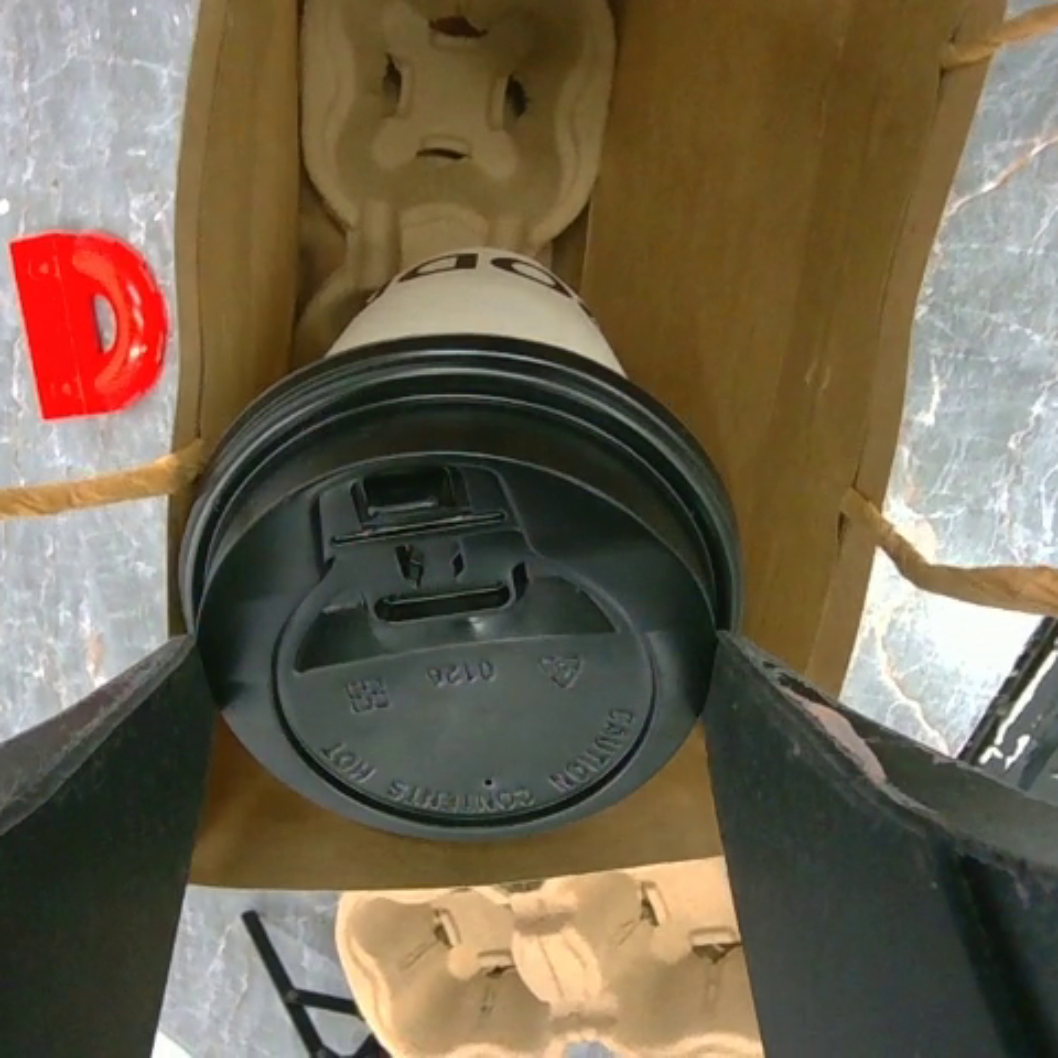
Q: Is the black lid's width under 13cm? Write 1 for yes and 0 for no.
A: 1
